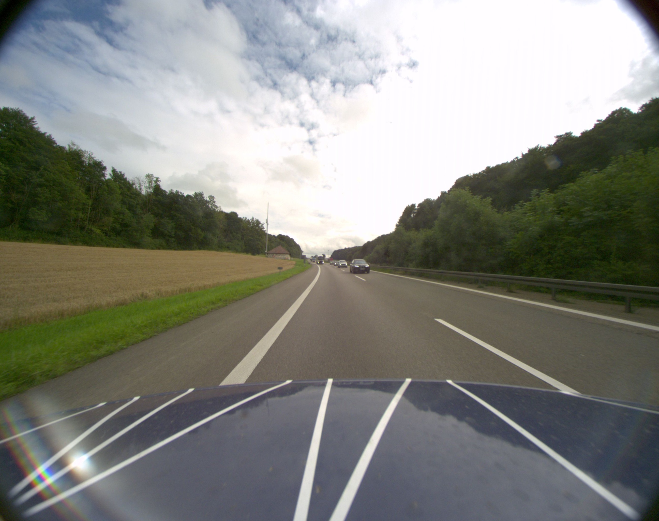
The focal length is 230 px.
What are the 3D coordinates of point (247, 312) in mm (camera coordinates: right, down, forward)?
(-2885, 1684, 8003)

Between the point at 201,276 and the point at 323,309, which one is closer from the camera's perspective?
the point at 323,309

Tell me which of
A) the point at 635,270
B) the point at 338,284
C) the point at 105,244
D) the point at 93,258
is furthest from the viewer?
the point at 105,244

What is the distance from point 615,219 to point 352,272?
23.2 meters

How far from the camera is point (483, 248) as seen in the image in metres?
14.1

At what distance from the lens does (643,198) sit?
7.97 metres

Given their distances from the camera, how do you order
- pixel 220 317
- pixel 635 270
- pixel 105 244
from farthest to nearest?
pixel 105 244 → pixel 635 270 → pixel 220 317

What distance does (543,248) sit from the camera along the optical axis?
1078 centimetres

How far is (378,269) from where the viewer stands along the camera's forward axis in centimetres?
3277

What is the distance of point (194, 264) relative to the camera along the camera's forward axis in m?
36.1

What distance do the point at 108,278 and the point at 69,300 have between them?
8.19m

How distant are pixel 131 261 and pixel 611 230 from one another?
142 feet

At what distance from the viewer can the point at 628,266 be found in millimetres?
8195

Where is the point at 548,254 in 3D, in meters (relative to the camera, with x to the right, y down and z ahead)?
(10.02, -0.39, 10.66)

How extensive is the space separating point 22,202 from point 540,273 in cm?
7914

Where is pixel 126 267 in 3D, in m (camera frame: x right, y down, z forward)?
(-21.01, 0.48, 23.84)

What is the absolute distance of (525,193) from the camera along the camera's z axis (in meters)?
63.3

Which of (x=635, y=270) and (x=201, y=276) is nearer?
(x=635, y=270)

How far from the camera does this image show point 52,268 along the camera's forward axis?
59.1 feet

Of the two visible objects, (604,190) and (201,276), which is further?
(201,276)

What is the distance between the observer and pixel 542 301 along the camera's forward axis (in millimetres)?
8712

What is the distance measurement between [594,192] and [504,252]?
4208 millimetres

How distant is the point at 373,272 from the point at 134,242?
7248 centimetres
